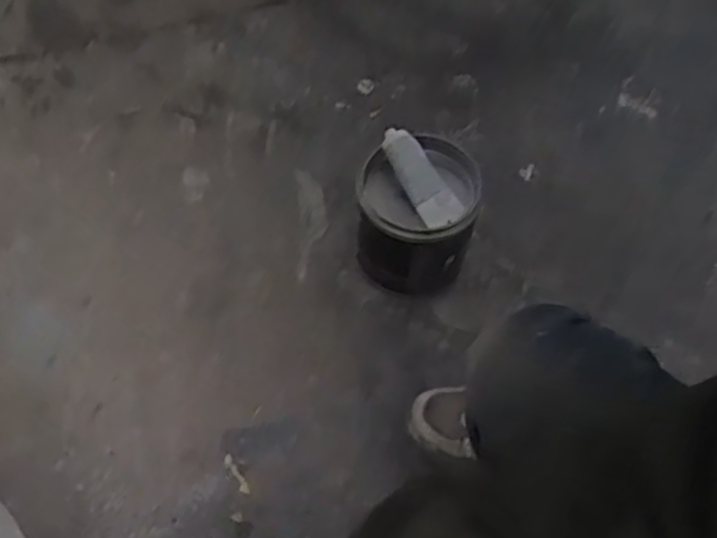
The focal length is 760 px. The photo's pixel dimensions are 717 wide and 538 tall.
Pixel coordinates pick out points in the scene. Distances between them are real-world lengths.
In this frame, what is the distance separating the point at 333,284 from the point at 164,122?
378mm

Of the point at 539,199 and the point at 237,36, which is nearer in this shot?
the point at 539,199

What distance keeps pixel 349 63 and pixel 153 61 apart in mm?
320

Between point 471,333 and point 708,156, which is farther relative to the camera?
point 708,156

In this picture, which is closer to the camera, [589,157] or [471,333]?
[471,333]

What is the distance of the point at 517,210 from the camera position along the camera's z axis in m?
1.08

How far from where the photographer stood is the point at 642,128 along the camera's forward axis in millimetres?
1155

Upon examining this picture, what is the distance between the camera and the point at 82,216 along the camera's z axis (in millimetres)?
1004

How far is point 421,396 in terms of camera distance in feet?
3.05

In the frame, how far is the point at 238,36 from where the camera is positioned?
1259mm

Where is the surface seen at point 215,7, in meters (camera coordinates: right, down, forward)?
(-0.242, -0.444, 1.296)

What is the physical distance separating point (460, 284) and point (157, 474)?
44.7 cm

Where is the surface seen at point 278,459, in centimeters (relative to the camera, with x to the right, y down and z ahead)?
(-9.4, 22.3, 89.5)

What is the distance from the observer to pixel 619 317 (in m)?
1.05

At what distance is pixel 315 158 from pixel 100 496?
570 mm

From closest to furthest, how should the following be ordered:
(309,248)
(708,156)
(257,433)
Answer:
1. (257,433)
2. (309,248)
3. (708,156)

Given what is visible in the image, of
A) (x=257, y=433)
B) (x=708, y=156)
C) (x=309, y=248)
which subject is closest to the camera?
(x=257, y=433)

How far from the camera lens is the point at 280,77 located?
1205mm

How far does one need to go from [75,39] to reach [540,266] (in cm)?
81.7

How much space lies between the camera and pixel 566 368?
0.44m

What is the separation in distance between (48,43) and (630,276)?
966 mm

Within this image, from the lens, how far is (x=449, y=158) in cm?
93.0

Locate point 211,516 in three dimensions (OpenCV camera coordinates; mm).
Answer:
(-161, 273, 842)
